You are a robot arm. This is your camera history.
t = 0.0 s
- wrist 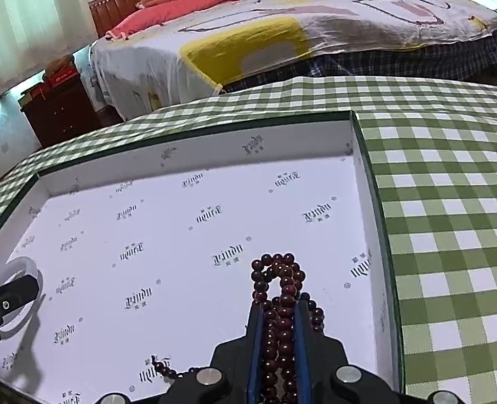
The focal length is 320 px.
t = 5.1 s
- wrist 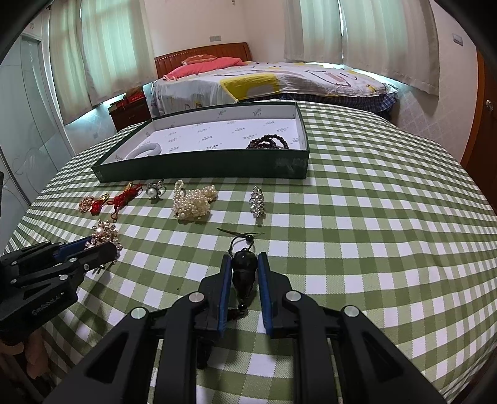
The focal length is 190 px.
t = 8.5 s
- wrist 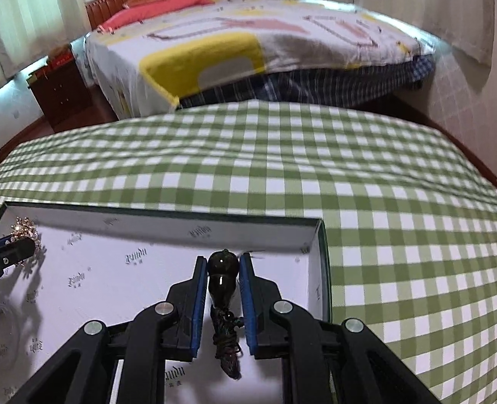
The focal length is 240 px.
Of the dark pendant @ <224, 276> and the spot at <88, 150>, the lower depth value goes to the dark pendant @ <224, 276>.
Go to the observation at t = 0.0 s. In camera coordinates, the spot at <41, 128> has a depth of 1739 mm.
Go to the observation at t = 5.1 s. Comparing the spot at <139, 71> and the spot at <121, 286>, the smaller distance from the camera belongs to the spot at <121, 286>.
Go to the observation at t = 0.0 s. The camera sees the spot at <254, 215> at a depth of 199 mm.
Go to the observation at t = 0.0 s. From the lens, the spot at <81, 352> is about 148 mm away.
